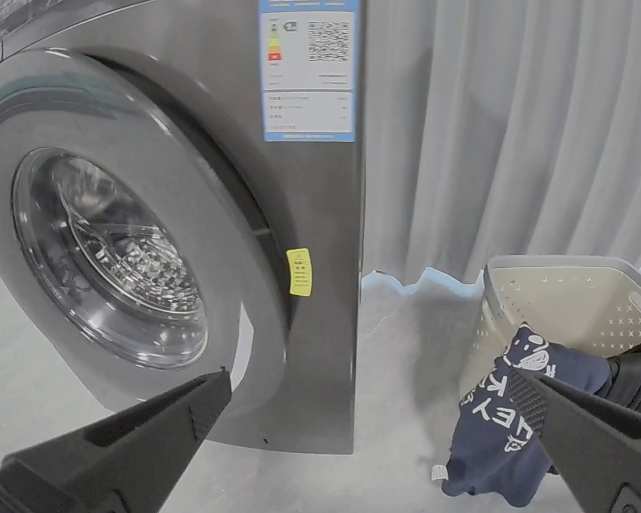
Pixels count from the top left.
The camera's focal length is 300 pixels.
Comparing the spot at pixel (439, 224) and the spot at pixel (427, 182), the smaller distance from the camera belongs to the spot at pixel (427, 182).
Between the spot at pixel (340, 46) and the spot at pixel (265, 147), the one that lies farther from the camera is the spot at pixel (265, 147).
Measured in 3D, the distance from the spot at pixel (340, 46) to the spot at pixel (129, 157) is 17 centimetres.
In this image, the depth of the spot at pixel (392, 167) is roughly 80 centimetres.
The spot at pixel (129, 157) appears at a camera distance of 20 centimetres.
The camera's distance to the spot at pixel (203, 80) comes out to 19 centimetres.
The direct distance between the spot at pixel (439, 224) and the spot at pixel (265, 147) works out to 81 centimetres.
